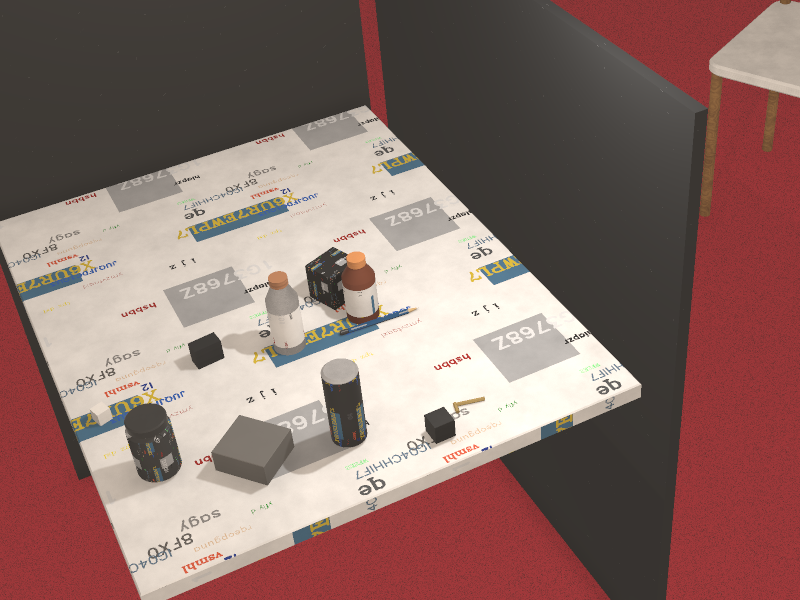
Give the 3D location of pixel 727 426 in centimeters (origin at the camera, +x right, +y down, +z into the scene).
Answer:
(72.4, 28.0, 270.2)

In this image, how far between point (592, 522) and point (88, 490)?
1.128 meters

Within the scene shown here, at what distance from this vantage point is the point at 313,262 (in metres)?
2.012

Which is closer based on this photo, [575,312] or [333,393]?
[333,393]

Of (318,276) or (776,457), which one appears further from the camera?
(776,457)

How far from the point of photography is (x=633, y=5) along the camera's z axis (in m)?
4.321

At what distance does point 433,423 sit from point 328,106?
0.959 meters

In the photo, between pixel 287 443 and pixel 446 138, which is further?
pixel 446 138

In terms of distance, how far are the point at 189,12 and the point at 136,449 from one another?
3.007ft

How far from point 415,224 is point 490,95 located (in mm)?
268

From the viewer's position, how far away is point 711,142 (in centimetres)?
316.6

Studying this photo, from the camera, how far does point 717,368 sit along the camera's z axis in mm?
2849

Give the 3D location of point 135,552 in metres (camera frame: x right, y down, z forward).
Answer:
(-0.357, 0.341, 1.650)

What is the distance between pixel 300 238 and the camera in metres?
2.183

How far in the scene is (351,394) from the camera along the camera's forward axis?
1703 millimetres

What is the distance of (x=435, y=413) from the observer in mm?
1763

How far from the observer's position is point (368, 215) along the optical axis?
2.221 metres
